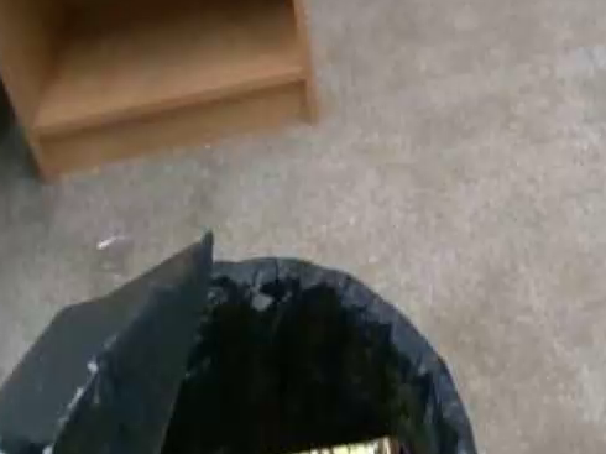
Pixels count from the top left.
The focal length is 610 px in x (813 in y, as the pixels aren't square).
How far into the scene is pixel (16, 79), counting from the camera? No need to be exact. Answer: 0.88 metres
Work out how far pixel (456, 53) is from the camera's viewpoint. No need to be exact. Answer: 0.98 metres
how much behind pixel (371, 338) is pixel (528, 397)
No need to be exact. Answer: 0.25 metres
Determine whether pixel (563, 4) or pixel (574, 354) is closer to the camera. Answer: pixel (574, 354)
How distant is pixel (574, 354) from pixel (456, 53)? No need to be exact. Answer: 0.49 metres
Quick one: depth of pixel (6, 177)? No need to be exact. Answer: 0.96 metres
